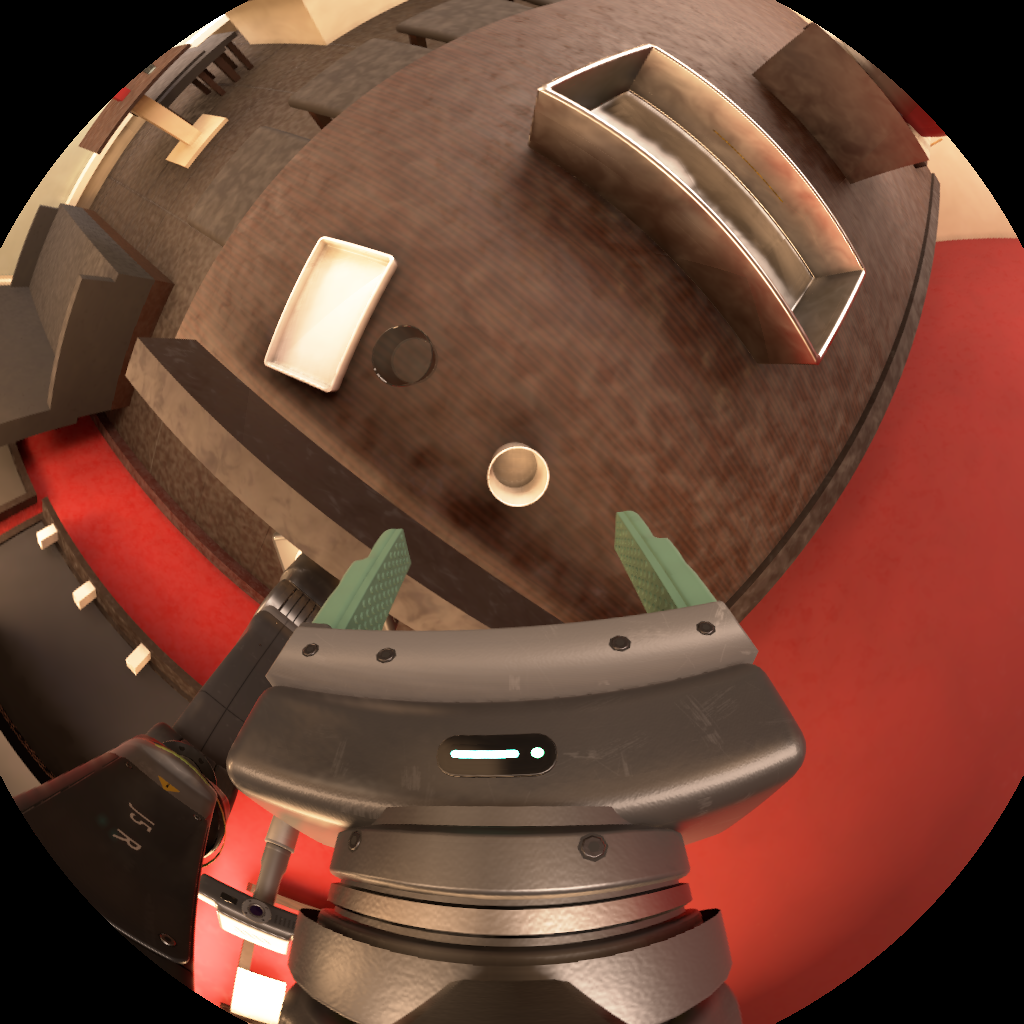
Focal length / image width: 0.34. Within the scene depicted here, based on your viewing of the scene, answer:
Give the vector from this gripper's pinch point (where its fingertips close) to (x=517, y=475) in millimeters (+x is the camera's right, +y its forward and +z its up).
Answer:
(9, 350, 67)

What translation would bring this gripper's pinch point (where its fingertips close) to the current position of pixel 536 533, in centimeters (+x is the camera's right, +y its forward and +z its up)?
(4.0, 39.3, -2.2)

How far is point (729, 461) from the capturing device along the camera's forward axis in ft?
1.75

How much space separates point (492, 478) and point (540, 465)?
0.230 feet

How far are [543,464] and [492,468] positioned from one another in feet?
0.28

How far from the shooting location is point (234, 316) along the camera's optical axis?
39.2 centimetres

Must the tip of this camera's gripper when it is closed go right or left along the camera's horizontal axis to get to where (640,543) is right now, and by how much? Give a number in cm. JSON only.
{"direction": "right", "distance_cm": 5.1}

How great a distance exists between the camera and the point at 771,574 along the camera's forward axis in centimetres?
60.5

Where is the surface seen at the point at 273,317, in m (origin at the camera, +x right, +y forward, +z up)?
(-0.385, 0.405, 0.314)

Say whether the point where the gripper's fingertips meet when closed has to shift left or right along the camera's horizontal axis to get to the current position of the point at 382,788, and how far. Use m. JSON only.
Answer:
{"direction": "left", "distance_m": 0.019}

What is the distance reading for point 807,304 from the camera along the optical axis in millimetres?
389

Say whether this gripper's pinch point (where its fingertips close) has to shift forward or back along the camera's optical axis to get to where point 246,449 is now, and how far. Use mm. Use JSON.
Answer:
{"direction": "forward", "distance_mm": 134}

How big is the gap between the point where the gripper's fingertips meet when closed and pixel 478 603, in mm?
273

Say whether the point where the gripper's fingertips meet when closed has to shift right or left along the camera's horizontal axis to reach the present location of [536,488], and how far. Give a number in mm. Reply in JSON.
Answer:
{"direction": "right", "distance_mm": 35}

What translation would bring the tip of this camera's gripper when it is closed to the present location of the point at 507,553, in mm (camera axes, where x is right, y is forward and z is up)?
(-6, 402, -55)

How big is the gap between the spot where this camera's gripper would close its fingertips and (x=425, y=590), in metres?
0.23

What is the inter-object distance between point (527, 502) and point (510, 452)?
0.09 meters

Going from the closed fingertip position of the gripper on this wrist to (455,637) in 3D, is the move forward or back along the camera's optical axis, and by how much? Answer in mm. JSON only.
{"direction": "back", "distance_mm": 90}

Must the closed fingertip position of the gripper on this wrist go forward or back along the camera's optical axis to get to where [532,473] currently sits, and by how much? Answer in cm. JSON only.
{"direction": "forward", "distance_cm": 35.0}

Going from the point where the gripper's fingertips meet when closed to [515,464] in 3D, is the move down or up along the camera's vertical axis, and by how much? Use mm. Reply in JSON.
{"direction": "up", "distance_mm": 83}
